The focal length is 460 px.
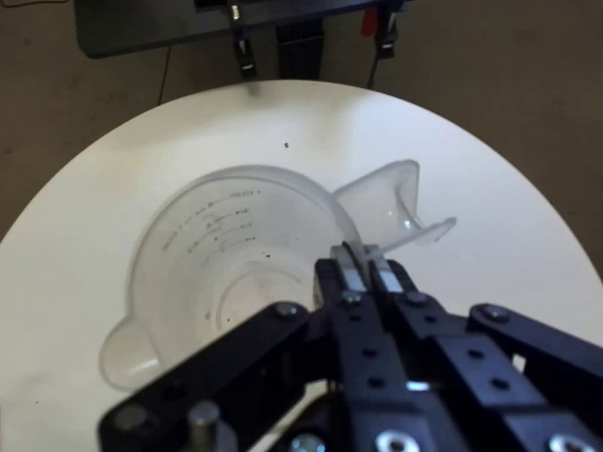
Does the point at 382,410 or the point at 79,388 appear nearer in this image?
the point at 382,410

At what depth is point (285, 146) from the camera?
0.670m

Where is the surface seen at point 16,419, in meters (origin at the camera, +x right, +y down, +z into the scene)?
(-0.392, 0.266, 0.609)

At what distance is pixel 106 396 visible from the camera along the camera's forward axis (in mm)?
614

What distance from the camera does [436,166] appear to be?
2.181 ft

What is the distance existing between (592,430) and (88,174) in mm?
685

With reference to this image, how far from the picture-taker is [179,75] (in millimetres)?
1473

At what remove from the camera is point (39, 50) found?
4.911 feet

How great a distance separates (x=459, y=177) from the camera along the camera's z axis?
0.662 metres

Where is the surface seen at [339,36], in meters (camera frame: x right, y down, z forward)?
(0.120, -0.612, 1.498)

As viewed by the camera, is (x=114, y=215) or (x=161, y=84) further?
(x=161, y=84)

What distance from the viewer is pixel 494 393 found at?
0.295ft

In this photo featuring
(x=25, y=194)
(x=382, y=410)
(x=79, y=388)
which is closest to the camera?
(x=382, y=410)

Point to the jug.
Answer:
(245,226)

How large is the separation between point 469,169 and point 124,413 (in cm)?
64.9

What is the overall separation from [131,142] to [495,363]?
26.00 inches

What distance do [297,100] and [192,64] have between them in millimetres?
935

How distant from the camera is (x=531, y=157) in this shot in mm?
1446
